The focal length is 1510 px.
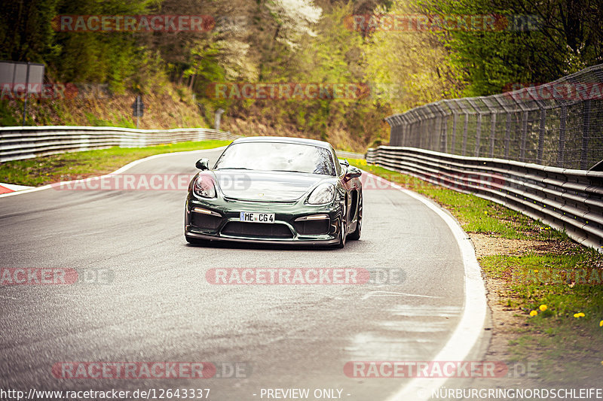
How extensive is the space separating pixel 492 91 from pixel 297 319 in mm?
44425

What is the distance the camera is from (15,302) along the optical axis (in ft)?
38.2

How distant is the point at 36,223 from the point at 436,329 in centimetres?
1233

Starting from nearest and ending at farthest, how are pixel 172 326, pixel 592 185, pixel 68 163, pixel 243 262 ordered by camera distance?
pixel 172 326
pixel 243 262
pixel 592 185
pixel 68 163

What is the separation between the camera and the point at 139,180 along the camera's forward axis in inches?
1614

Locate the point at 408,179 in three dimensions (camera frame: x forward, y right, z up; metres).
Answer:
(51.47, 3.63, 0.72)

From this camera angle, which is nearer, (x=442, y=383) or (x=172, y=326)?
(x=442, y=383)

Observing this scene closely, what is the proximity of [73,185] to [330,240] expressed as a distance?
1970cm

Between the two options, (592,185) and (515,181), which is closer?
(592,185)

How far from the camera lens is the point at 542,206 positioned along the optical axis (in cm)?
2464

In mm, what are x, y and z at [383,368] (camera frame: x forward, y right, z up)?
(8672, 469, -964)

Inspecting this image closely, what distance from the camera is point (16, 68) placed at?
50312 millimetres

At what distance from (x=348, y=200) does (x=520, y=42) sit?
29.4 meters

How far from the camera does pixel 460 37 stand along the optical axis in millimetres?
50937

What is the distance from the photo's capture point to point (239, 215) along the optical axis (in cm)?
1730

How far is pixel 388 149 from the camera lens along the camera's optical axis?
2677 inches

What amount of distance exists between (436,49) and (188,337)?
6793cm

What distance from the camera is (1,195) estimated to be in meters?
30.2

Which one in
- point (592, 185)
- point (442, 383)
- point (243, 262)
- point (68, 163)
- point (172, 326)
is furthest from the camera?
point (68, 163)

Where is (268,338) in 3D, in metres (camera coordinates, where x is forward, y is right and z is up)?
(9.77, -0.21, -0.90)

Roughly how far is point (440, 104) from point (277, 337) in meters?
39.8

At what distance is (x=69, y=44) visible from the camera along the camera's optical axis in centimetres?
7862

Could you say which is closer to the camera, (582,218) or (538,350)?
(538,350)
